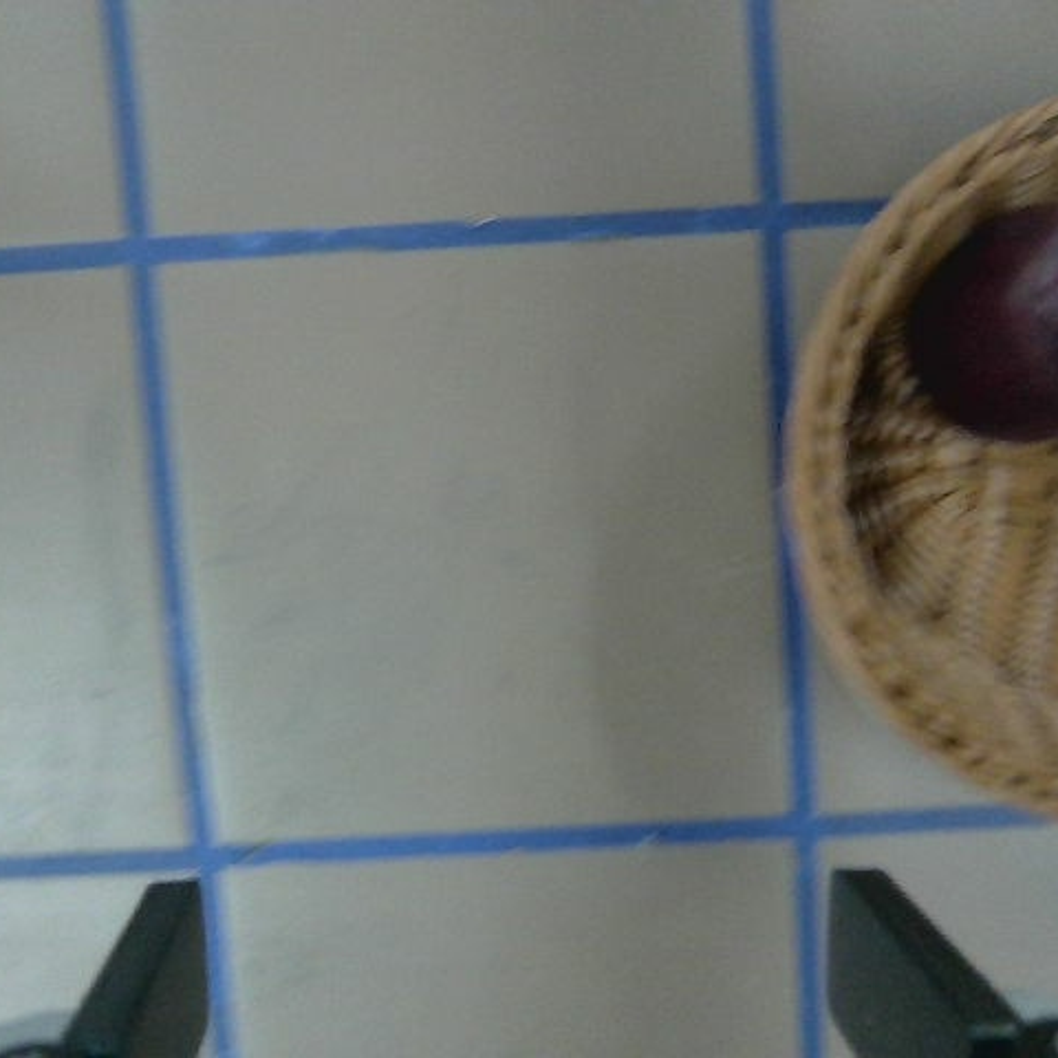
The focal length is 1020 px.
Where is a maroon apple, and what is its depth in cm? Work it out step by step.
Pixel: (1028, 320)
Edges: (1019, 210), (1019, 441)
Apparent span = 441 − 210 = 231 px
True span ≈ 7.7 cm
Distance from the camera = focal length × true span / apparent span = 1020 × 7.7 / 231 = 34.0 cm
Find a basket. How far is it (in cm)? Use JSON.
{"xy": [926, 640], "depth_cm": 37.7}
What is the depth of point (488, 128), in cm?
37.5
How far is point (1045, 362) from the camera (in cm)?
33.1
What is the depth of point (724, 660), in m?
0.397
